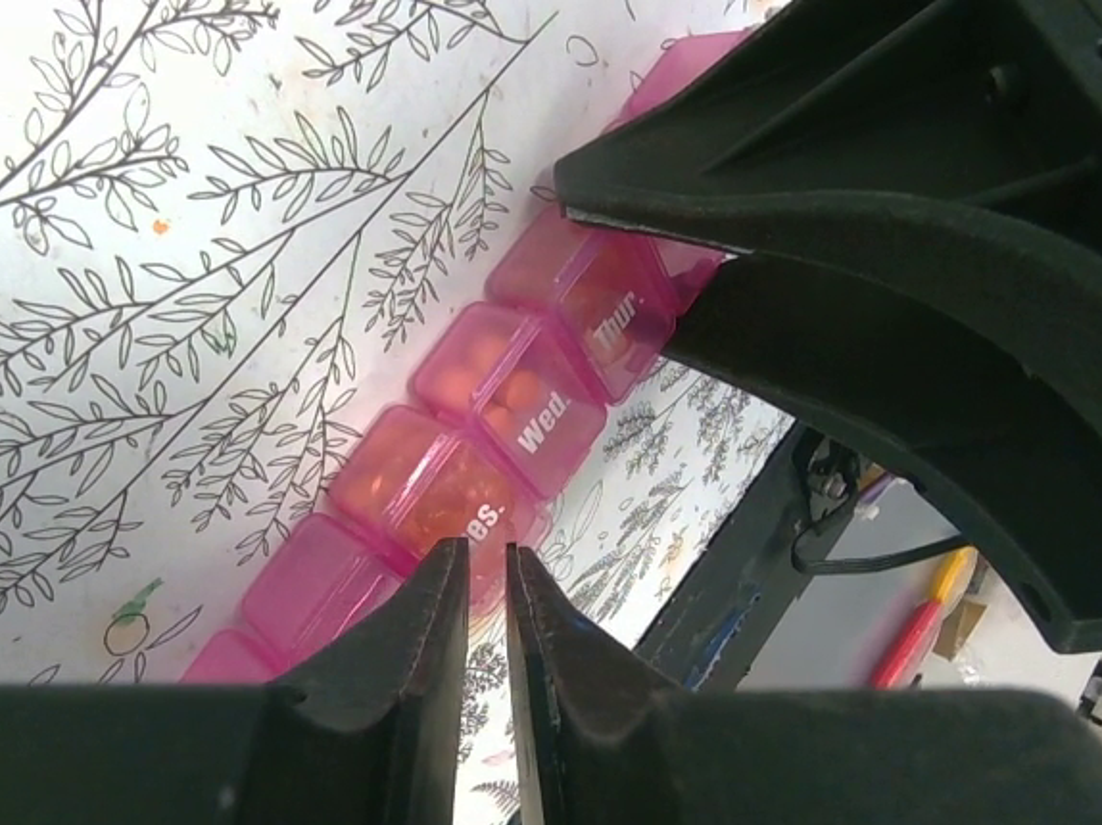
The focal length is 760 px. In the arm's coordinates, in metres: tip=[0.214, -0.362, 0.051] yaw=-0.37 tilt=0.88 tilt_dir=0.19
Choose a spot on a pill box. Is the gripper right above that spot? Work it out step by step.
Pill box: pixel (419, 484)
Going straight down, the gripper lands at: (465, 547)
Offset right in the image ≈ -0.005 m
Offset up in the image ≈ 0.013 m
Image right, in the arm's axes = (cos(yaw), sin(yaw)) = (cos(-0.37), sin(-0.37)) = (0.932, -0.362)
Image up, in the arm's axes = (-sin(yaw), cos(yaw)) = (0.362, 0.932)
Move = offset right × image right + offset up × image up = -0.005 × (0.932, -0.362) + 0.013 × (0.362, 0.932) = (0.000, 0.014) m
New position = tip + move = (0.214, -0.362) + (0.000, 0.014) = (0.214, -0.348) m
Length of the move = √(0.000² + 0.014²) = 0.014 m
Lined up (within 0.02 m)? 0.014 < 0.02, so yes
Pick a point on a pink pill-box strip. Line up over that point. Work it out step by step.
Pink pill-box strip: pixel (517, 384)
Going straight down, the gripper lands at: (465, 547)
Offset right in the image ≈ 0.018 m
Offset up in the image ≈ 0.029 m
Image right, in the arm's axes = (cos(yaw), sin(yaw)) = (cos(-0.37), sin(-0.37)) = (0.932, -0.362)
Image up, in the arm's axes = (-sin(yaw), cos(yaw)) = (0.362, 0.932)
Move = offset right × image right + offset up × image up = 0.018 × (0.932, -0.362) + 0.029 × (0.362, 0.932) = (0.027, 0.021) m
New position = tip + move = (0.214, -0.362) + (0.027, 0.021) = (0.241, -0.341) m
Length of the move = √(0.027² + 0.021²) = 0.034 m
Lined up already (within 0.02 m)? 0.034 ≥ 0.02, so no
